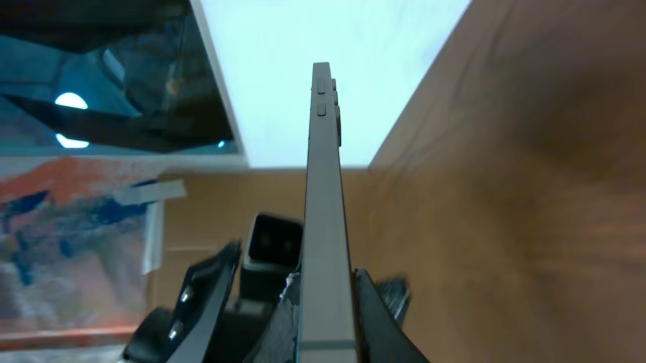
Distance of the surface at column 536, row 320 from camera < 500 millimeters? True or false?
True
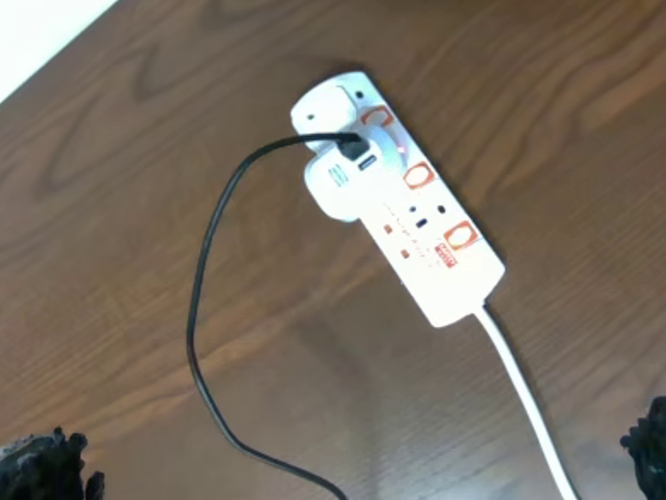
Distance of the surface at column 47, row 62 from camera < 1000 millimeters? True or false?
True
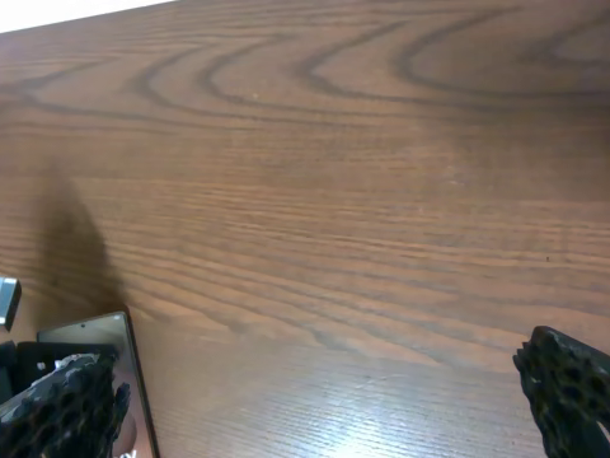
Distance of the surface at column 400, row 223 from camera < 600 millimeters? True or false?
True
